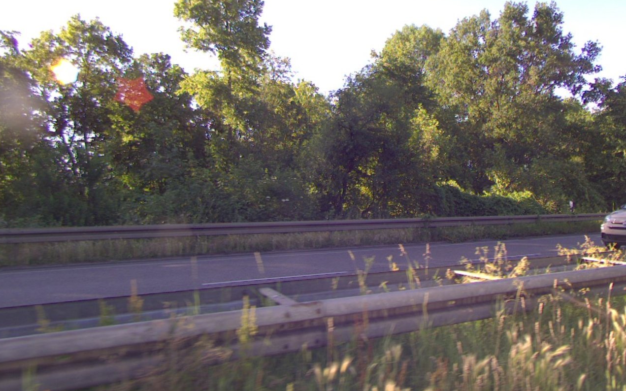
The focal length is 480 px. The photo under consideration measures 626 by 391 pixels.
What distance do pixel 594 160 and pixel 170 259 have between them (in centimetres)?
3587

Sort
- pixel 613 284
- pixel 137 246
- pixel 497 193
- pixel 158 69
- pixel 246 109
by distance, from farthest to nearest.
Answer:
1. pixel 158 69
2. pixel 246 109
3. pixel 497 193
4. pixel 137 246
5. pixel 613 284

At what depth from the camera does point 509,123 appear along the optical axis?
36.3 m

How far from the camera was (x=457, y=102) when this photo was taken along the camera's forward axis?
43.5 meters

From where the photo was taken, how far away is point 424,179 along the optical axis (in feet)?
69.4

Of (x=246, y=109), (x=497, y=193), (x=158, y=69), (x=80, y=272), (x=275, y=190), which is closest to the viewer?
(x=80, y=272)

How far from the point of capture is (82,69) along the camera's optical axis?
45662mm

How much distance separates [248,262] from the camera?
10.7m

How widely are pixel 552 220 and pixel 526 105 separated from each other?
1873cm

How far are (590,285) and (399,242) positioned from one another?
10.5 m

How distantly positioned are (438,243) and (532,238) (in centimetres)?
363

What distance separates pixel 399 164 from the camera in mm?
19830

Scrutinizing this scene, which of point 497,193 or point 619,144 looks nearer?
point 497,193

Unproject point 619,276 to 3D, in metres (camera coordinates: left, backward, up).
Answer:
(-3.18, -4.89, -0.81)

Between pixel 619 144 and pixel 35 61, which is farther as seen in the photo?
pixel 35 61

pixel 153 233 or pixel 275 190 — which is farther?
pixel 275 190

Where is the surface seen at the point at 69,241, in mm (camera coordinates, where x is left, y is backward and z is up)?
(5619, -11587, -1006)

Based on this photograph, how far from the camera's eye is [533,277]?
414 cm

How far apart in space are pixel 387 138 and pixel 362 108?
153cm

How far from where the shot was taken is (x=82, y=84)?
44794 millimetres

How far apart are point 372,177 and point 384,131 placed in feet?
6.23

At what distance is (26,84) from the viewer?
158 ft

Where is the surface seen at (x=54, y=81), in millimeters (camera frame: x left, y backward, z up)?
(23278, -44890, 9887)
